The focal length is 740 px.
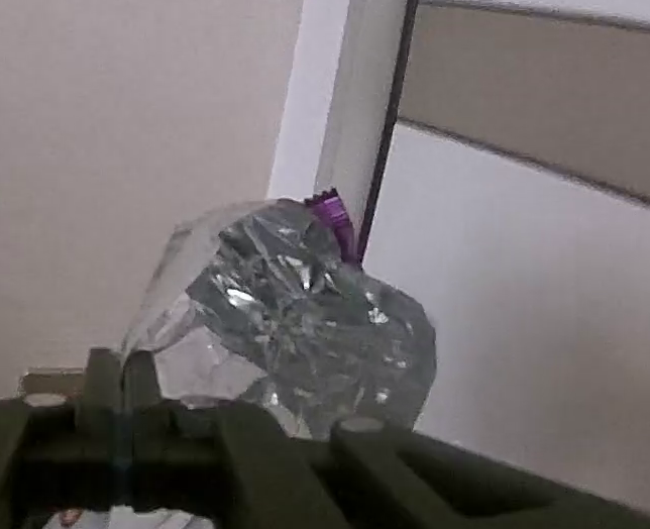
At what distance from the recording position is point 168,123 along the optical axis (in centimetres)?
62.6

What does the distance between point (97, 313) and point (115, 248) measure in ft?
0.202

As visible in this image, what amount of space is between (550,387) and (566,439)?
0.036 metres

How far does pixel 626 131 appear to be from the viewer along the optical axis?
442 mm

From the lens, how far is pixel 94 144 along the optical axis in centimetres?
60.0

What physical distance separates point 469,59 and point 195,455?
506 mm

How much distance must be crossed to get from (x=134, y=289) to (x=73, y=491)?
0.584 m

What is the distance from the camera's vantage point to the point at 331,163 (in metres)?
0.629

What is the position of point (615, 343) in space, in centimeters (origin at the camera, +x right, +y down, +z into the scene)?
(18.1, 4.9, 44.4)

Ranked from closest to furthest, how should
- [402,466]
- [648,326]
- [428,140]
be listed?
1. [402,466]
2. [648,326]
3. [428,140]

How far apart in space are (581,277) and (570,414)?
86 millimetres

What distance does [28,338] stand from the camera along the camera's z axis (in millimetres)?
624

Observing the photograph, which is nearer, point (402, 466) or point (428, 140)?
point (402, 466)

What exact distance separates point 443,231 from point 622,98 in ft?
0.596

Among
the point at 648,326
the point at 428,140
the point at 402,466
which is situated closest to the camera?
the point at 402,466

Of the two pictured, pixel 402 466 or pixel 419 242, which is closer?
pixel 402 466

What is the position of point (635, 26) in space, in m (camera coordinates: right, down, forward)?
(0.204, -0.141, 0.439)

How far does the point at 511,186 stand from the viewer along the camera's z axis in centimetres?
52.0

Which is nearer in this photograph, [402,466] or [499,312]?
[402,466]

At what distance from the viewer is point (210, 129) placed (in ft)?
2.122

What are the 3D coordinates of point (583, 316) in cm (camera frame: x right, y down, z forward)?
(16.6, 3.4, 46.5)

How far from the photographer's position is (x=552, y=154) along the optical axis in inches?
19.29

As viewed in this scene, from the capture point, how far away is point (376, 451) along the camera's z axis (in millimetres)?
92
